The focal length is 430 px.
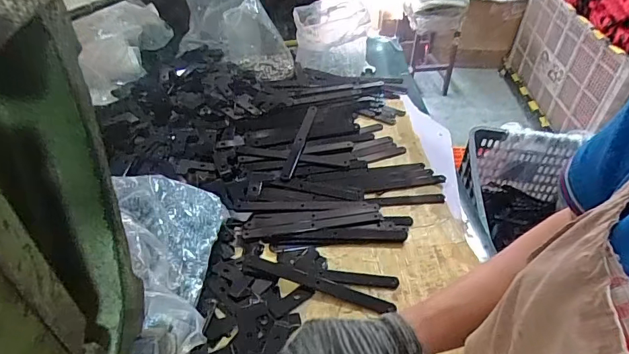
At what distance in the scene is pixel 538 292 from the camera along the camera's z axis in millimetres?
219

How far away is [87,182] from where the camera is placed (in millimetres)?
185

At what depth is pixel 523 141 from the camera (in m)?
1.442

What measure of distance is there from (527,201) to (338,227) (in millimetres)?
1252

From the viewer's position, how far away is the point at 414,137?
2.637 feet

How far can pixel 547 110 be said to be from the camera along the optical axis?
91.86 inches

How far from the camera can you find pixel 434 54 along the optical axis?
2.738m

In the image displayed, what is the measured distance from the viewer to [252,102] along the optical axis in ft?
2.767

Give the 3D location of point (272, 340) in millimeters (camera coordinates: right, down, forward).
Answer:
(-49, 187, 491)

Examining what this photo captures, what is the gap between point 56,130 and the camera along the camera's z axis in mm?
171

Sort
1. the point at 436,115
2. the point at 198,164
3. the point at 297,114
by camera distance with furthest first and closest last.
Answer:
the point at 436,115, the point at 297,114, the point at 198,164

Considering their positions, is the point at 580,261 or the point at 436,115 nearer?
the point at 580,261

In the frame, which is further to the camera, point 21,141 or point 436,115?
point 436,115

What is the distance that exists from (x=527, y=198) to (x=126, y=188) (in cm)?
149.8

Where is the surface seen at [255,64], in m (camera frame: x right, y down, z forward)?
(-0.128, -0.244, 0.927)

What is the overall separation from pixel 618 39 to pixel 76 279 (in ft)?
7.155

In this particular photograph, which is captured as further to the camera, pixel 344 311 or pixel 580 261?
pixel 344 311

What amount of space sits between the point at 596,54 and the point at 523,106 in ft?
2.085

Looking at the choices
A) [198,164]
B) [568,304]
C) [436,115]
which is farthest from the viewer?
[436,115]

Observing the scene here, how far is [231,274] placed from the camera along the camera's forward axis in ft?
1.813

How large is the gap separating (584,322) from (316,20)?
2.939 ft

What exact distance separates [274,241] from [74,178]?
435 millimetres

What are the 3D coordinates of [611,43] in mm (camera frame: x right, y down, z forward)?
(1255, -564, 1800)
